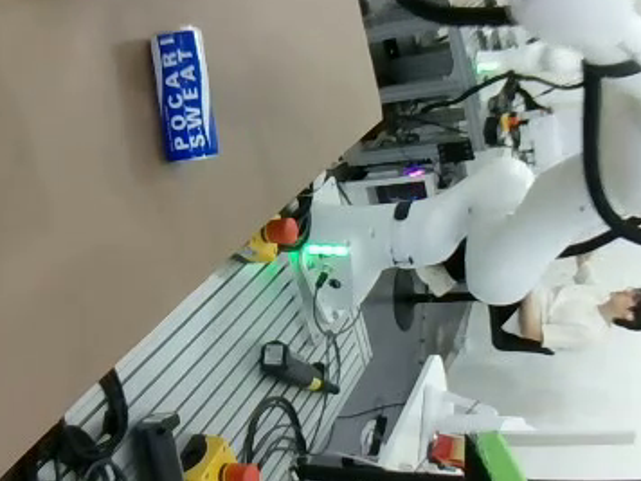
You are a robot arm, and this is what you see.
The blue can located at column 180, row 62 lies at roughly 608 millimeters from the camera.
